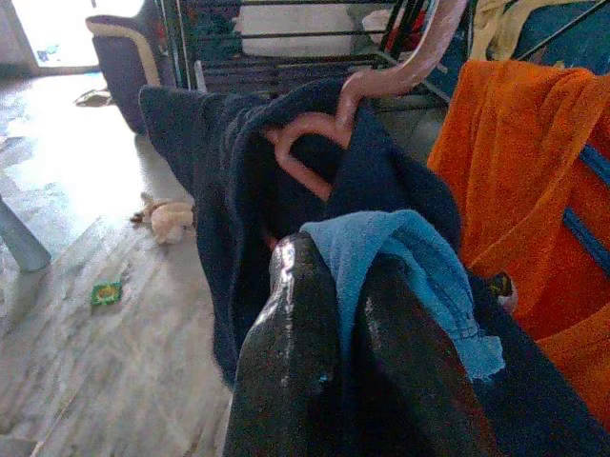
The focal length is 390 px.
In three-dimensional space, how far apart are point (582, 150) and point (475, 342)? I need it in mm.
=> approximately 208mm
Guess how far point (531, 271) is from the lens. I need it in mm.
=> approximately 273mm
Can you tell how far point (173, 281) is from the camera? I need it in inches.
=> approximately 39.9in
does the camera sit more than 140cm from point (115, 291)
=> no
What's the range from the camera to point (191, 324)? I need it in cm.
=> approximately 91.7cm
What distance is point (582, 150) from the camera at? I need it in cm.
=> approximately 24.0cm
